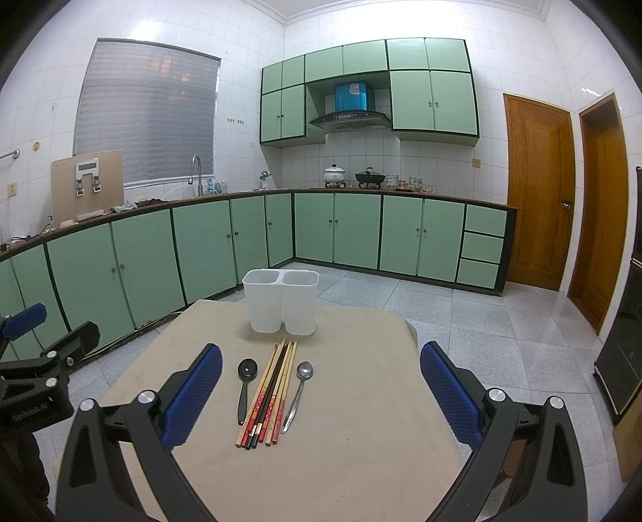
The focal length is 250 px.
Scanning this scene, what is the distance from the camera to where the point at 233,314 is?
0.601m

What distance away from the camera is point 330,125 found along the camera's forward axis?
2.350m

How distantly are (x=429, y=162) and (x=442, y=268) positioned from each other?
117.2 centimetres

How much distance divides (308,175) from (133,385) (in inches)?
120.15

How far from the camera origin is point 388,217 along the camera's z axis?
212.8cm

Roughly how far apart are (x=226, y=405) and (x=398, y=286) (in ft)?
6.424

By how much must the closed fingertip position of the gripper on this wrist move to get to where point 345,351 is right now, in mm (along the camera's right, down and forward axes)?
(47, 119, 338)

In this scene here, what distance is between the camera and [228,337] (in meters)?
0.505

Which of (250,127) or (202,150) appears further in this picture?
(250,127)

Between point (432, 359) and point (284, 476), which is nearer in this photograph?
point (432, 359)

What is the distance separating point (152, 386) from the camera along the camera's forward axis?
33.4 cm

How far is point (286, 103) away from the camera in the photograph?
7.608ft

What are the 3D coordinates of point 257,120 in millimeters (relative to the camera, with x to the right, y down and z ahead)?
(-775, -1856, 2527)

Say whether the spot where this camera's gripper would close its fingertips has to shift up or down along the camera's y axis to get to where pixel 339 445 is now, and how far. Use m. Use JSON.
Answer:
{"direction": "down", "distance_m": 0.192}

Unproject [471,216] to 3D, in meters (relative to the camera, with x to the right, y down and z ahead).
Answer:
(1.265, -0.469, 1.748)

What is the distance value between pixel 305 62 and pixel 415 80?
1.261 meters

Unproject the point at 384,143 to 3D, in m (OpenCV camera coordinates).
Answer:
(0.713, -1.449, 2.433)

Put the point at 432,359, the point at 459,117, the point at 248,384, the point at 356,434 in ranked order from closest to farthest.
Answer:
the point at 432,359 < the point at 356,434 < the point at 248,384 < the point at 459,117

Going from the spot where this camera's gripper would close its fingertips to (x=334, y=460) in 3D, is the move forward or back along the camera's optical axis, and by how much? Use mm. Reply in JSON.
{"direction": "forward", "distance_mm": 113}

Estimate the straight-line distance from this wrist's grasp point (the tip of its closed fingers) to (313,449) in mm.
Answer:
234

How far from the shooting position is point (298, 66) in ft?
6.819

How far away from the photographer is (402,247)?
2.150 m

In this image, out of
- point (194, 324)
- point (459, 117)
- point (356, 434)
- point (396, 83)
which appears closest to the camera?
point (356, 434)

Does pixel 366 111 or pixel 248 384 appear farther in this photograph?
pixel 366 111

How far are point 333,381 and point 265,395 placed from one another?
0.380 ft

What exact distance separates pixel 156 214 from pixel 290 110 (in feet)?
6.346

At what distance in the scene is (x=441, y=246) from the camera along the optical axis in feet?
6.434
